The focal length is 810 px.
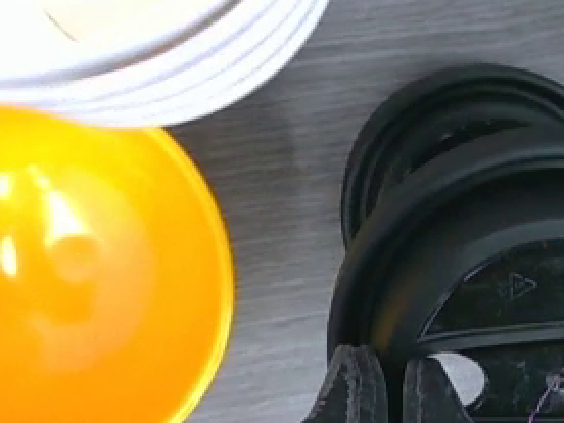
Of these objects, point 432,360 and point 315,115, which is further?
point 315,115

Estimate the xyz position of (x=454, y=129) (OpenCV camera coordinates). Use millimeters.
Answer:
(48, -23, 221)

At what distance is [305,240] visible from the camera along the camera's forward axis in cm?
27.4

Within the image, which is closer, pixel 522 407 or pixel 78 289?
pixel 522 407

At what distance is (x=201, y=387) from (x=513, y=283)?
0.11 m

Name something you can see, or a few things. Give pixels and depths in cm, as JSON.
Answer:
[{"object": "black sip lid", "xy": [562, 317], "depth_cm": 13.7}]

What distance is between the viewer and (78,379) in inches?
9.98

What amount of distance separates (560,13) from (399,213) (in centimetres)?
15.6

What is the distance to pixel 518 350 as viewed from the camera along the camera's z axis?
0.14m

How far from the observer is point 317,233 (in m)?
0.27

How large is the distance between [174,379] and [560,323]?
12.4 cm

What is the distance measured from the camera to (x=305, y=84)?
0.888 feet

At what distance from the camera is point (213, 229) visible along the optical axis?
216mm

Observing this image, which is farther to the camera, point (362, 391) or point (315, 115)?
point (315, 115)

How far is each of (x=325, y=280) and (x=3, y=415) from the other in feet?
0.35

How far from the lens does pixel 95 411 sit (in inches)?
9.45

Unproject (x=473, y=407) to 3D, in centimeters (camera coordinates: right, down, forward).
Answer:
(3.6, 3.7, 14.6)

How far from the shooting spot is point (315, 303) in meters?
0.28
